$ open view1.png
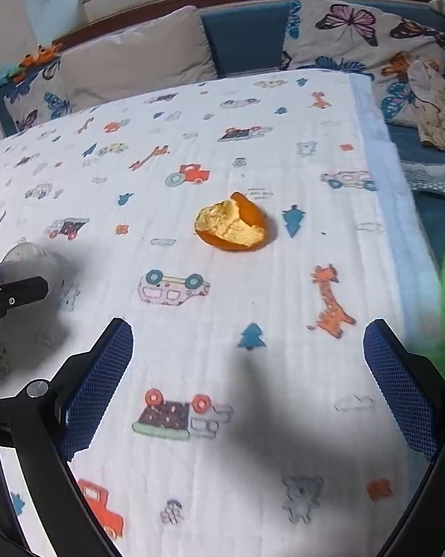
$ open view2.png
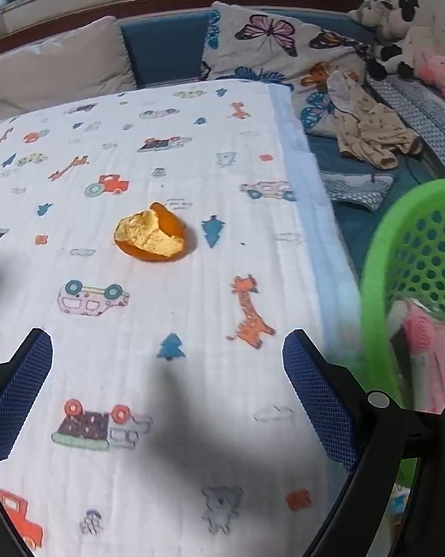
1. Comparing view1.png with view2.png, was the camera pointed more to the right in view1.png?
no
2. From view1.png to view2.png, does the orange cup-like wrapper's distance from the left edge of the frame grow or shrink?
shrink
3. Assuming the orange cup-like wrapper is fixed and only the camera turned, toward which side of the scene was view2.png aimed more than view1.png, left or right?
right
